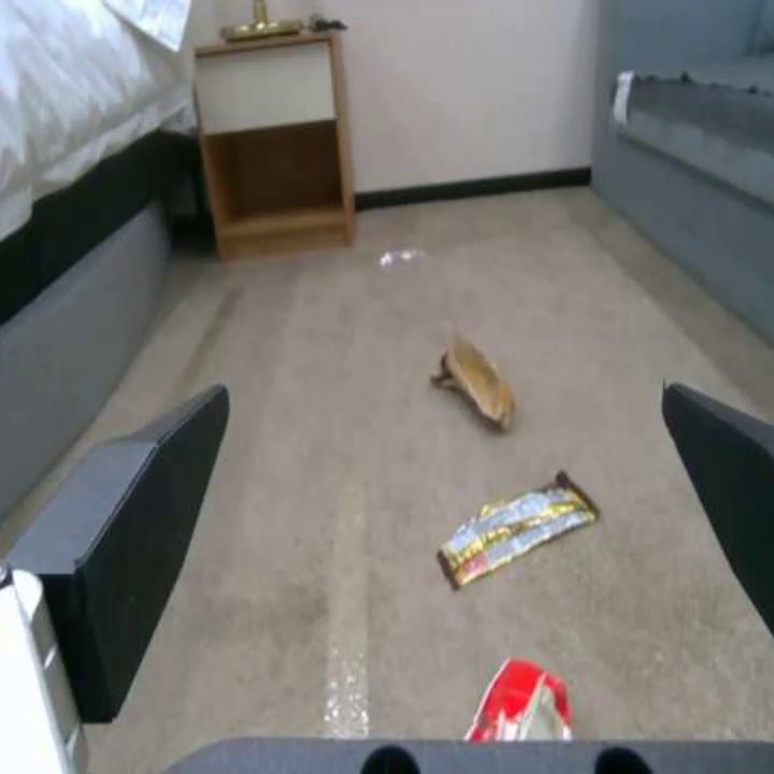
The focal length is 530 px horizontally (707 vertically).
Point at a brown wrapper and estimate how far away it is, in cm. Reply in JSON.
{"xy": [476, 382], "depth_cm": 85.4}
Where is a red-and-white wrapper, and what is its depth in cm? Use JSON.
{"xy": [520, 703], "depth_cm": 44.9}
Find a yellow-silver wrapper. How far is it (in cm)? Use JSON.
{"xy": [517, 530], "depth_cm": 65.6}
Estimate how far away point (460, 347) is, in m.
0.901
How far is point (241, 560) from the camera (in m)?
0.668
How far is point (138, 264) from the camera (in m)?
1.207
